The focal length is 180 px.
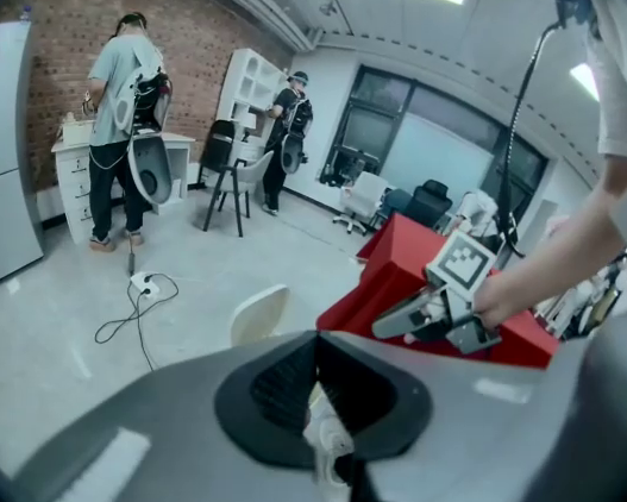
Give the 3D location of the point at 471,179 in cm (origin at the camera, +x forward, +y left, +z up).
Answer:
(222.8, -259.6, 114.9)

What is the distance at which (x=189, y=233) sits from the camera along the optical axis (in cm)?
139.6

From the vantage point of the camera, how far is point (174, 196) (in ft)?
5.189

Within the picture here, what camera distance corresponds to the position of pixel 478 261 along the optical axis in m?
0.173

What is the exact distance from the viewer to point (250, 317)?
38.7 centimetres

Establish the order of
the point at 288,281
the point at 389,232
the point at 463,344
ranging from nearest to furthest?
1. the point at 463,344
2. the point at 389,232
3. the point at 288,281

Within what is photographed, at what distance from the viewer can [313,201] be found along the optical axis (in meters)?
3.140

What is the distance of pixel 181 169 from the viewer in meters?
1.496

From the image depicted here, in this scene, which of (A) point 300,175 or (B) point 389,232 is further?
(A) point 300,175

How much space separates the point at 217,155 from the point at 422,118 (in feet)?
10.271

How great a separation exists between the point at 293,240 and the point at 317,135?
198.1cm

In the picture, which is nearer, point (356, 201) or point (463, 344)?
point (463, 344)

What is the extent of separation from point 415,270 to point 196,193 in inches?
102.44

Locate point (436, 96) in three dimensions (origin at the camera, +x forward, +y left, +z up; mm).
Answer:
(1950, -1979, 2453)

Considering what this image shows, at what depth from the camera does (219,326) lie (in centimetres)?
88.2

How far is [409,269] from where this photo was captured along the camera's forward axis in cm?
35.4

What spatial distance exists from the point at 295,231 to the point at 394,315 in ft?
6.202

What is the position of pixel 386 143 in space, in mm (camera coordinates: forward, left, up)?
(2597, -1224, 1803)

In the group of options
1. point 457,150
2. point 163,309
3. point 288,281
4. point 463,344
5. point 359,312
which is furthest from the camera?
point 457,150

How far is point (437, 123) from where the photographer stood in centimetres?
213.1

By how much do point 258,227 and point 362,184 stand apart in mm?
1721

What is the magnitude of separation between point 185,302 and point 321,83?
3.416 m

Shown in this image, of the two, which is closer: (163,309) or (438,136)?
(163,309)
